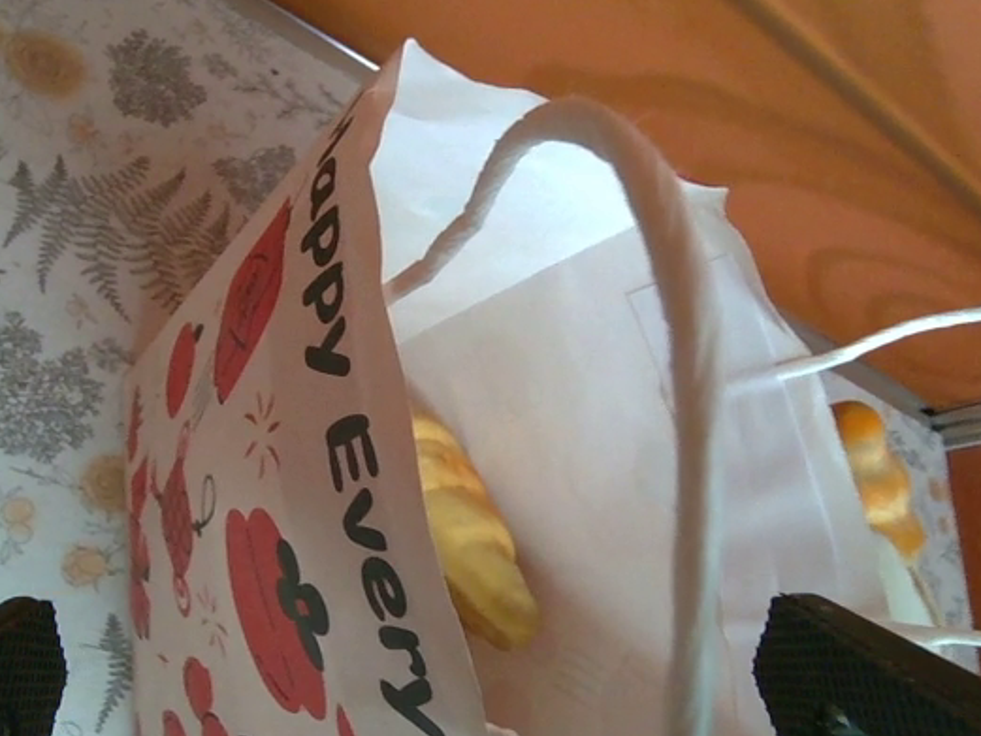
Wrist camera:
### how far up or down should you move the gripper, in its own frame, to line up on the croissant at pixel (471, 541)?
10.9 centimeters down.

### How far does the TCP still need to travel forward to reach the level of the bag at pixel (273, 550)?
Around 6.7 centimeters.

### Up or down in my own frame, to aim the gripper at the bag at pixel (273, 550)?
Down.

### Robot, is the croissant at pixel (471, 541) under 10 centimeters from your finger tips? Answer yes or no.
No.

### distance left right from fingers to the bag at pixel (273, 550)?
3.2 centimeters to the left.

